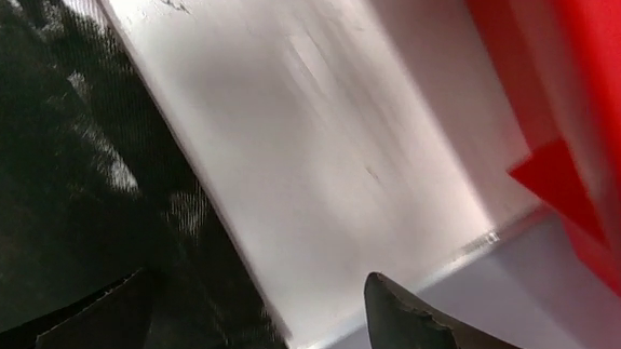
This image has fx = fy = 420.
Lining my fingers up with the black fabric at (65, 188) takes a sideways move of 5.9 cm left.
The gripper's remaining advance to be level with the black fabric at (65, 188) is 1.2 cm.
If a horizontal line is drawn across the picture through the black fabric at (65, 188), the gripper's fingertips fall below it.
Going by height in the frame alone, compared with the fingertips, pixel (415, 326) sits lower.
